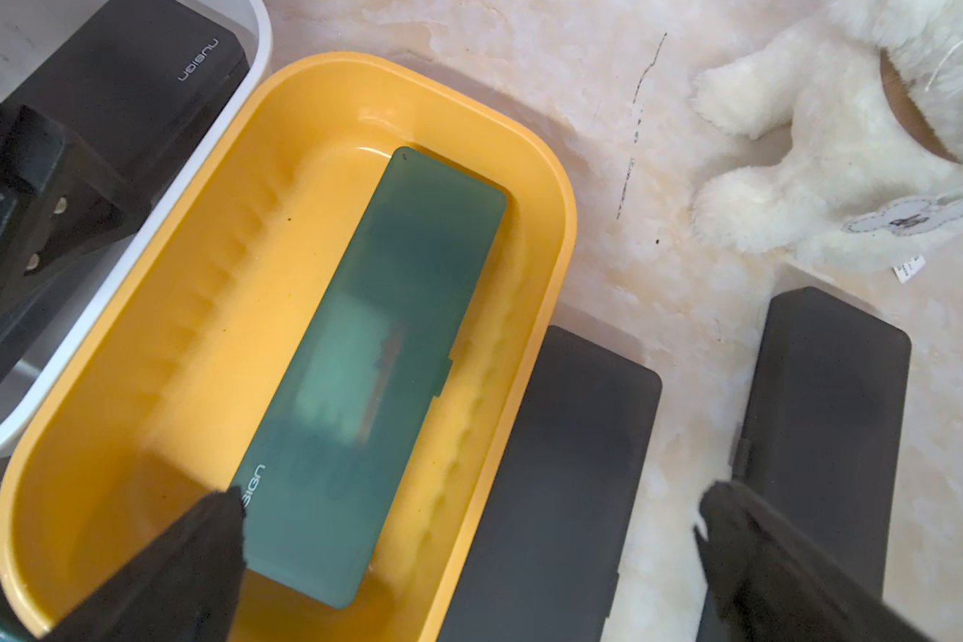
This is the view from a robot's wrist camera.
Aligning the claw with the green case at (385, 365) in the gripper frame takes 41 mm to the left and 65 mm down.
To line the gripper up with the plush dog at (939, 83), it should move 175 mm to the right and 58 mm up.
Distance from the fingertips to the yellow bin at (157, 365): 196 mm.
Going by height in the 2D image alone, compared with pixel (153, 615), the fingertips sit higher.
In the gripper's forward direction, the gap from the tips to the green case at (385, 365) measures 126 mm.
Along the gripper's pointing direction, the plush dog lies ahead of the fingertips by 129 mm.
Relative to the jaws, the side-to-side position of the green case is 41 mm to the left.
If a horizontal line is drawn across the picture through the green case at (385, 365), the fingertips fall below it.
